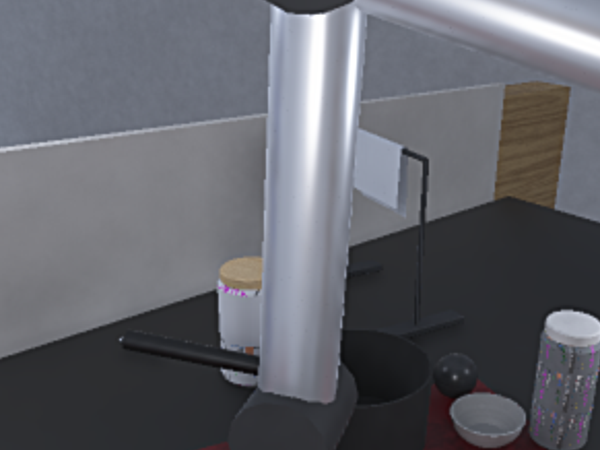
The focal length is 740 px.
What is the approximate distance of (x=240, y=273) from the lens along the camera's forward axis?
92.1 cm

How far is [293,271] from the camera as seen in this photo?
56.9 cm

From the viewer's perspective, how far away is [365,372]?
90.6 cm

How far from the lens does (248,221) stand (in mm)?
1313

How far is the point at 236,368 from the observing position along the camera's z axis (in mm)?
822

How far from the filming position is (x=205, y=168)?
1.229 metres

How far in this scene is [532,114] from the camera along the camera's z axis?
2.022 meters

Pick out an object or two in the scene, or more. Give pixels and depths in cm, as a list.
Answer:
- bowl (487, 420): 85.3 cm
- ball (454, 376): 88.2 cm
- jar (565, 380): 76.3 cm
